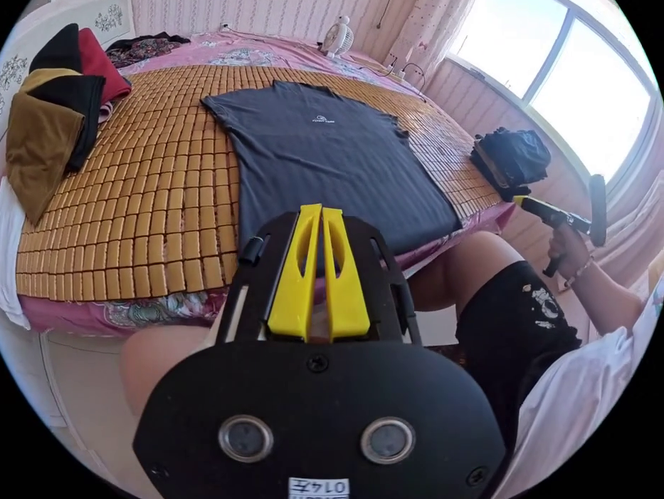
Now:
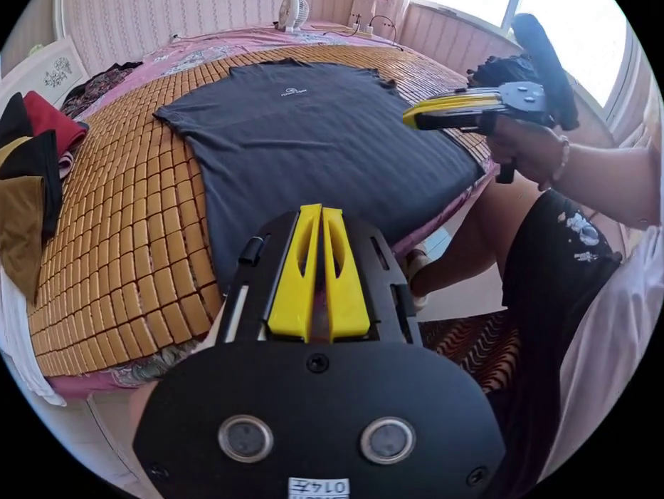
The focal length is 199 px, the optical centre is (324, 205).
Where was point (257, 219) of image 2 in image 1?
[277, 215]
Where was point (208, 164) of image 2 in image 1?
[246, 161]
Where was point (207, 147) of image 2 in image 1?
[246, 147]
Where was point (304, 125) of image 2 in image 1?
[326, 153]
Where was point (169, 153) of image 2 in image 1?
[212, 141]
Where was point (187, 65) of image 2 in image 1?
[233, 61]
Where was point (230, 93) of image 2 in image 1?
[270, 104]
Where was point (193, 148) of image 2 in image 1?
[234, 144]
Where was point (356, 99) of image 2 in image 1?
[372, 141]
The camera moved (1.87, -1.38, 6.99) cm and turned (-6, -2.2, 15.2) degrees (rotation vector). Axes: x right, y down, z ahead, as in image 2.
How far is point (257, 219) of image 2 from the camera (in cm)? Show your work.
In image 1: (277, 215)
Lens distortion: small
Corrected for the turn = (277, 215) rotated by (6, 2.2, -15.2) degrees = (287, 205)
Parallax in x = 287 − 257 = 30 px
Pixels from centre = 287 − 324 = -37 px
Depth = (focal length × move right − pixels from centre × move ahead) ÷ parallax = (199 × 1.87 − (-37) × 6.99) ÷ 30 = (372.13 − (-258.63)) ÷ 30 = 630.76 ÷ 30 = 21.0 cm
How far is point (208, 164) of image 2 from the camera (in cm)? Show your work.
In image 1: (246, 161)
Lens distortion: too large to triangulate
Depth ≈ 23.5 cm
